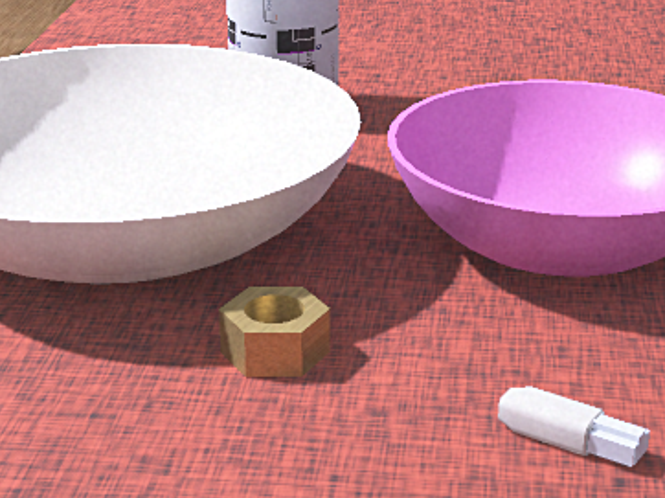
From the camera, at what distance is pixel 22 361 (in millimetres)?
486

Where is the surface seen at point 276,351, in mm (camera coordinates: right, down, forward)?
(-18, 34, 471)

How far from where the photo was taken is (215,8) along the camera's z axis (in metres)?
0.857

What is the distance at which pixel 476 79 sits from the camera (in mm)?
741

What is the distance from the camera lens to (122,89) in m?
0.637

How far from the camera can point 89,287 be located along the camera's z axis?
20.99 inches

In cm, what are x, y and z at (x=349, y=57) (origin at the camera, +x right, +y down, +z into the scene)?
(0.9, -10.3, 77.3)

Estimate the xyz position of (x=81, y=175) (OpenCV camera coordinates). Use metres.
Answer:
(-0.107, -0.031, 0.615)

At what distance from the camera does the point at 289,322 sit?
474mm

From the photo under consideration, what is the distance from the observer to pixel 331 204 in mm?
600

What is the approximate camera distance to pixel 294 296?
19.28 inches

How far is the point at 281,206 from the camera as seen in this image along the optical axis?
0.502m

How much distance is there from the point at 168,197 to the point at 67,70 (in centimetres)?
8.2
